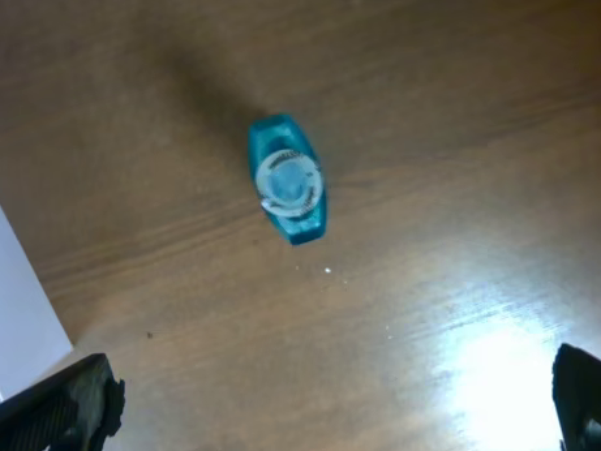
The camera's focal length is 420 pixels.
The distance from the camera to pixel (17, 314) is 348 mm.
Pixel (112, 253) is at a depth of 376 mm.
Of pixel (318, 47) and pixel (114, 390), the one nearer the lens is pixel (114, 390).
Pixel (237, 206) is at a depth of 372 mm.
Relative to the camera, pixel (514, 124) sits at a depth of 365 mm.
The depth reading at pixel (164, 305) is 383 mm.
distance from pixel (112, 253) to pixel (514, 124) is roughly 371 mm
